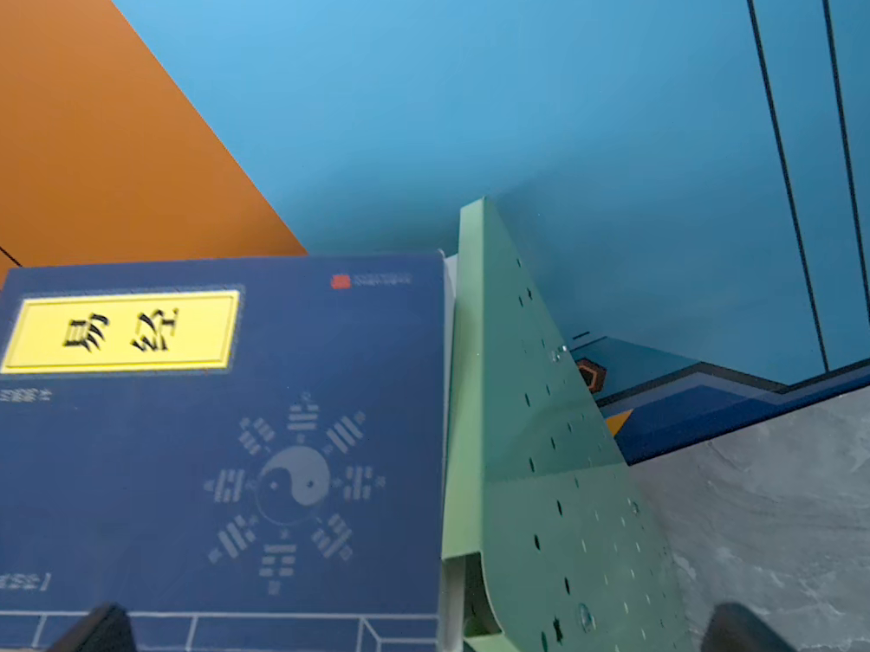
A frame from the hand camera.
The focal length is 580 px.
Operator: if the yellow label stays where it is, does the gripper have to go left to line up with it? True or false?
Robot: True.
Operator: Relative to the yellow label at [74, 332], where is the blue book at [195, 448] along the camera's left/right, up/down and forward/back axes? (in cm)
Robot: 6.0 cm right, then 3.6 cm down, then 3.2 cm back.
